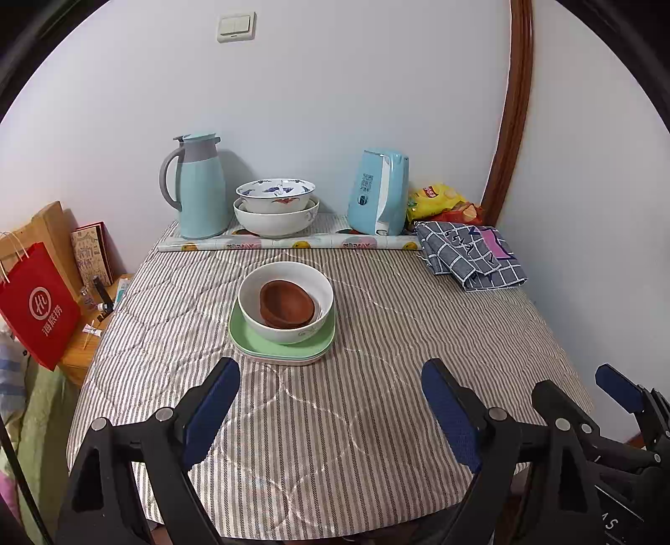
From where the camera stands, is the white bowl located at (292, 329) or the light blue thermos jug located at (196, 186) closer?
Answer: the white bowl
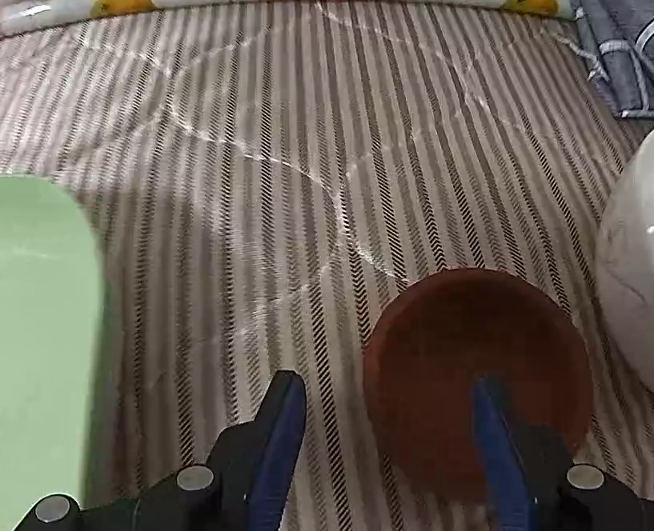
From where the camera stands, is the surface at (531, 501) or the surface at (592, 41) closer?
Answer: the surface at (531, 501)
